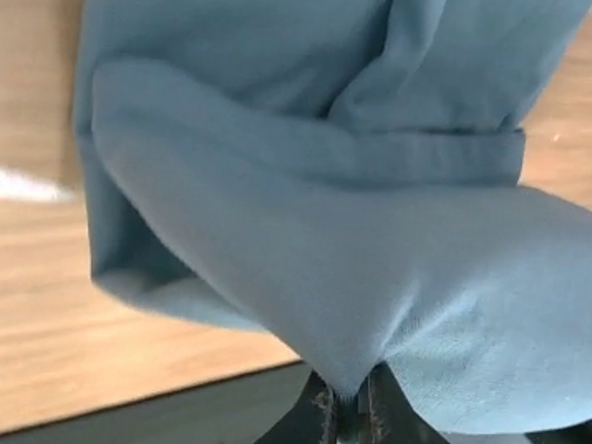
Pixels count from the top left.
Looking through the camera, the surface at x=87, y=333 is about 31.1 centimeters away.
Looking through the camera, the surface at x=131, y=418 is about 36.3 centimeters away.
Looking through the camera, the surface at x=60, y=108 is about 24.1 centimeters away.
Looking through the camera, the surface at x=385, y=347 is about 13.9 centimeters away.
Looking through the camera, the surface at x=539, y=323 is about 18.6 centimeters away.
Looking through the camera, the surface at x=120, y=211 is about 25.4 centimeters away.
